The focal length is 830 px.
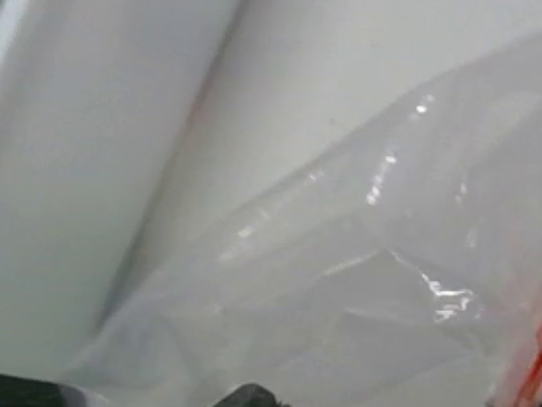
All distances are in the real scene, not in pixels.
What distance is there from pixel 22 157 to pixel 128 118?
0.232 ft

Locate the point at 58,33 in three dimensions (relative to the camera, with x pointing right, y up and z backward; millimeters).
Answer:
(-104, 85, -464)

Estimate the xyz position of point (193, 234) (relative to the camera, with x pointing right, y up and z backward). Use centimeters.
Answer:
(-4.4, -2.0, -52.8)

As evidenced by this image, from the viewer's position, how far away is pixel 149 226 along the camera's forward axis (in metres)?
0.56

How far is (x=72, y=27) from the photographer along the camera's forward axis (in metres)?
0.47

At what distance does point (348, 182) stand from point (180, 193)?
0.428 feet

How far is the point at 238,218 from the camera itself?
50.8cm

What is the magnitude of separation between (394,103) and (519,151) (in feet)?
0.29

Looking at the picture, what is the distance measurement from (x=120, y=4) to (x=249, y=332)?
19.2cm

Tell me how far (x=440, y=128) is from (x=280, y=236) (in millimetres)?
112

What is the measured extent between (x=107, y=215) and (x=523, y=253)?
0.857ft

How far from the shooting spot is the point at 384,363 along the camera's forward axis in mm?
405

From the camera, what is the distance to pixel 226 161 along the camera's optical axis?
53.1cm

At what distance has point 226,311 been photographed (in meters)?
0.49

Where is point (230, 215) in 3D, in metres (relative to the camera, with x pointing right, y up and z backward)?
(-0.022, -0.008, -0.513)

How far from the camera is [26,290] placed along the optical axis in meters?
0.50

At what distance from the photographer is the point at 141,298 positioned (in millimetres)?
539

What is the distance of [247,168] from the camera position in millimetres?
517
